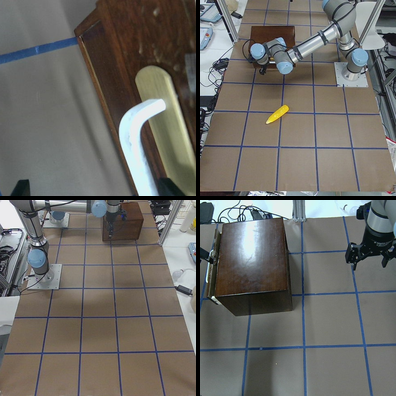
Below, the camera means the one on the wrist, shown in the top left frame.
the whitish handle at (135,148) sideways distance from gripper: Right: 0.026 m.
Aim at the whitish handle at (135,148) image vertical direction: Up.
